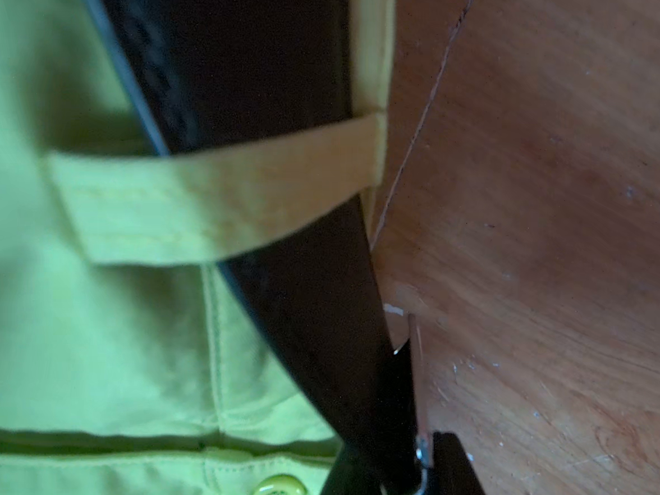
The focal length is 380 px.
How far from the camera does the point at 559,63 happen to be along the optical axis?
0.141 meters

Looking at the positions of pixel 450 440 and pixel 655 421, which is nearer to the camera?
pixel 450 440

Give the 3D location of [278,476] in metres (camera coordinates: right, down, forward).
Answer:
(-0.015, 0.068, 0.126)

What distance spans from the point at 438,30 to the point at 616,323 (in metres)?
0.138

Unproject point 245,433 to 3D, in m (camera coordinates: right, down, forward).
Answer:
(-0.024, 0.051, 0.119)

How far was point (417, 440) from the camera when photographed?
0.074 meters

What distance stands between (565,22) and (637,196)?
74mm

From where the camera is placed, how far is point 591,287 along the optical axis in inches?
5.51

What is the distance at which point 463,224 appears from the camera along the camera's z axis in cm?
15.4

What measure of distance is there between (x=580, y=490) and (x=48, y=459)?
0.188 metres

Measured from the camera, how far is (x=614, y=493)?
0.140m

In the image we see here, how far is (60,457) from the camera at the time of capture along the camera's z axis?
12.4 centimetres

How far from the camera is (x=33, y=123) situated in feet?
0.233

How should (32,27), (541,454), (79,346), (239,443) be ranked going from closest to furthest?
(32,27) → (79,346) → (239,443) → (541,454)

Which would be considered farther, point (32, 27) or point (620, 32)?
point (620, 32)

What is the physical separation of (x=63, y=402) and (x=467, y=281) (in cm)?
13.5

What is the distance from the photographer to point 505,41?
0.147 meters
